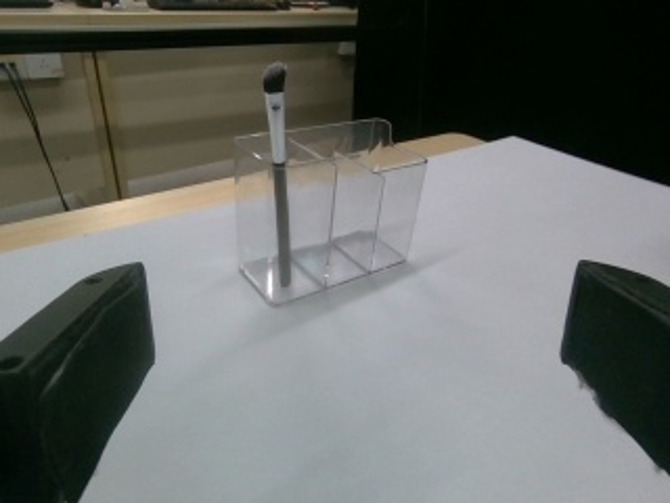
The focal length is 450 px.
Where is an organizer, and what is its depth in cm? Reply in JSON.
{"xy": [350, 179], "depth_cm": 28.7}
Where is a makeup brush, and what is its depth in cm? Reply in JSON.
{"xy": [275, 74], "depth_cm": 22.1}
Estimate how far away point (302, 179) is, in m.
0.27
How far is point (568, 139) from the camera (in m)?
1.09
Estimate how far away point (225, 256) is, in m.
0.36
